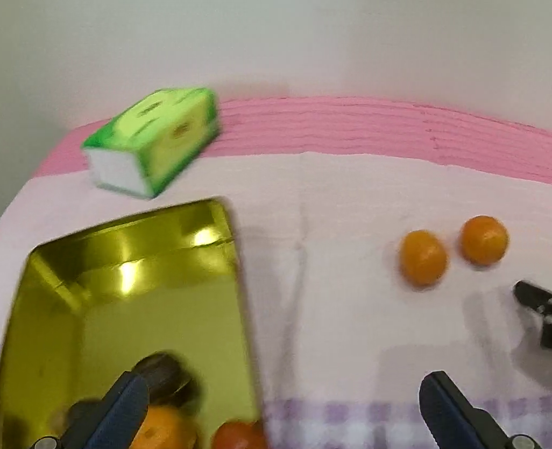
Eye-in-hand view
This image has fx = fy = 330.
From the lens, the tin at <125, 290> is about 24cm away.
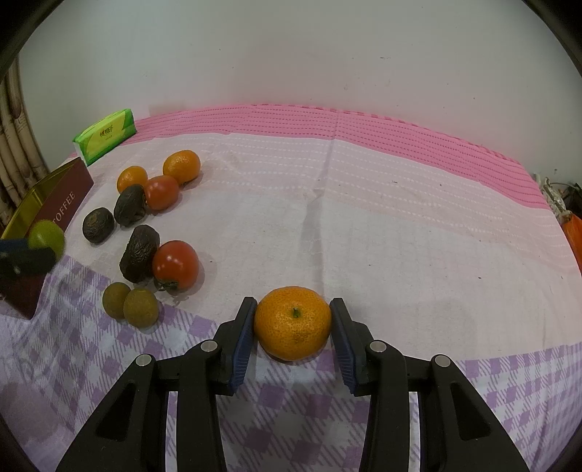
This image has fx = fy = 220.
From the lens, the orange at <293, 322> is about 9cm away.
